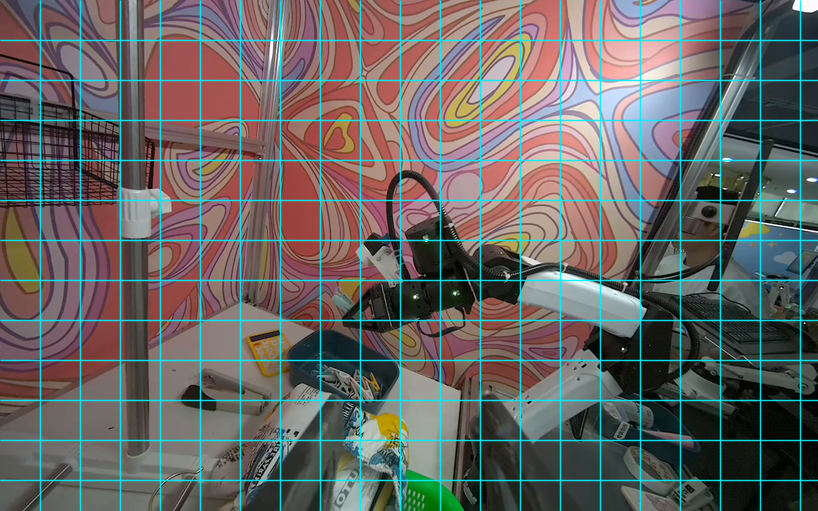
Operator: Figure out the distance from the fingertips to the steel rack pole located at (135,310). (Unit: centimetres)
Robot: 41
